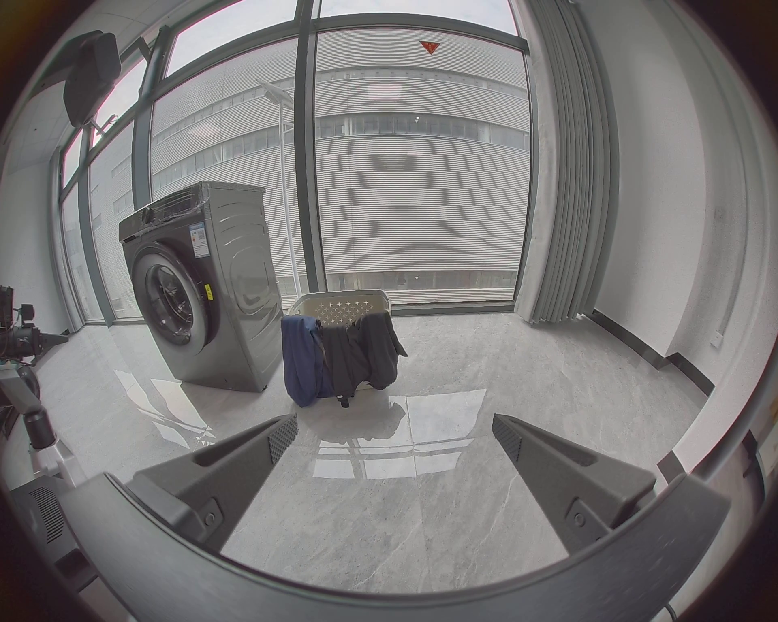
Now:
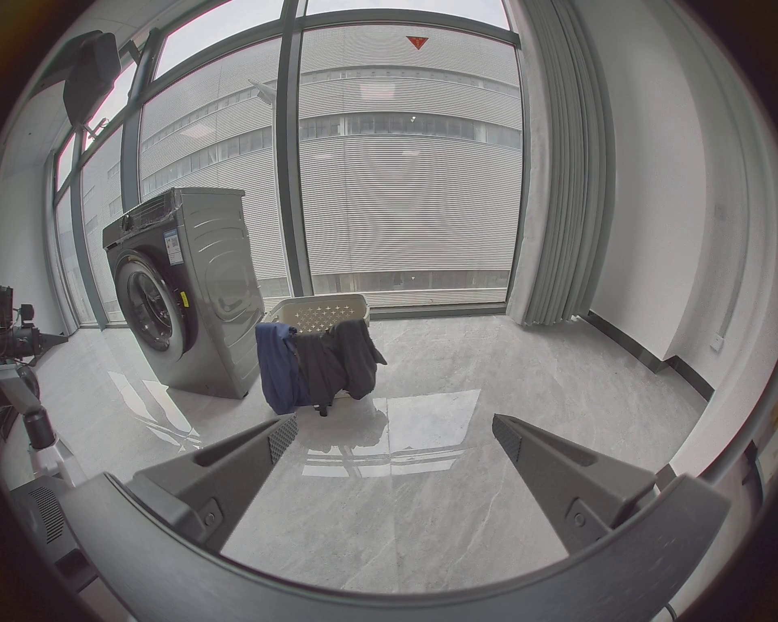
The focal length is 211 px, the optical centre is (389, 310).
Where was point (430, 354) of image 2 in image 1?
[443, 349]
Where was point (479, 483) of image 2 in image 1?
[497, 467]
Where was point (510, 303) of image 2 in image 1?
[518, 301]
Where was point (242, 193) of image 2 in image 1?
[263, 190]
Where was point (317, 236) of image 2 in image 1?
[332, 234]
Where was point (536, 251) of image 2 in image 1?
[544, 251]
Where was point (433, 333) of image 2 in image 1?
[445, 329]
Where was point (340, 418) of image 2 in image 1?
[361, 409]
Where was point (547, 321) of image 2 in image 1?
[554, 319]
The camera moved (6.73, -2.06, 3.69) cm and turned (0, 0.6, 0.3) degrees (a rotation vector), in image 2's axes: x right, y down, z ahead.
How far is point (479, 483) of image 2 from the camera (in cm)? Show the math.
Same point in image 1: (497, 467)
Lens distortion: too large to triangulate
Estimated depth ~ 47.5 cm
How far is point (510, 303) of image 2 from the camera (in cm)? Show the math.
Same point in image 1: (518, 301)
Lens distortion: too large to triangulate
Estimated depth ~ 129.9 cm
